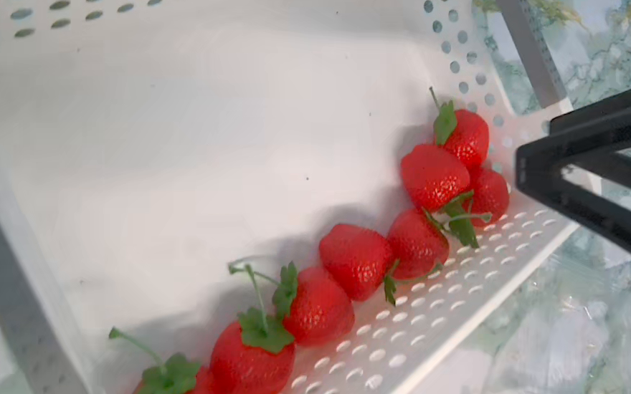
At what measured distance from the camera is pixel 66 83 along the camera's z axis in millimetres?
239

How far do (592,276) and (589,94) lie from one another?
16.6 centimetres

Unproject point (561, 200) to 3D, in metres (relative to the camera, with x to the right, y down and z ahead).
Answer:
(0.083, 0.001, 0.159)

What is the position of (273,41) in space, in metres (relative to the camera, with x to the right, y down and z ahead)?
(-0.025, -0.091, 0.298)

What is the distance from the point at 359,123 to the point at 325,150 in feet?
0.109

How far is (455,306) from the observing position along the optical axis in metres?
0.248

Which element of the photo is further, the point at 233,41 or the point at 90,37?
the point at 233,41

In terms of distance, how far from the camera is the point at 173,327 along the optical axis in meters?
0.244

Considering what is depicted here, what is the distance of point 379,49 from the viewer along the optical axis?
0.339 metres

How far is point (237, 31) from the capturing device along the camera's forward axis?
287mm

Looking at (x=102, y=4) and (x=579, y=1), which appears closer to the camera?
(x=102, y=4)

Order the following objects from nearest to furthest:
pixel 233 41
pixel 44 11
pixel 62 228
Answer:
pixel 44 11 → pixel 62 228 → pixel 233 41

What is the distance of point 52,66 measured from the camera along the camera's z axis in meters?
0.237

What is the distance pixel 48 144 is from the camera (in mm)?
231

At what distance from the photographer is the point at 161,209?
251 millimetres

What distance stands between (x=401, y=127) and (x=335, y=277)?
12.0 centimetres

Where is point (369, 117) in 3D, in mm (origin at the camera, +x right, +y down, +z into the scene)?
(38, -51, 324)

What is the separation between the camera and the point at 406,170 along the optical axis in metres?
0.316

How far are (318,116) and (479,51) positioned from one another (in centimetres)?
12.1

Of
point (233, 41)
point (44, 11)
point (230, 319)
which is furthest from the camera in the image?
point (233, 41)

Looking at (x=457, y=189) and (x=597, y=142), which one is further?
(x=457, y=189)

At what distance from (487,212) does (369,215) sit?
0.263 ft

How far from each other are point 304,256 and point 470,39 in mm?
180
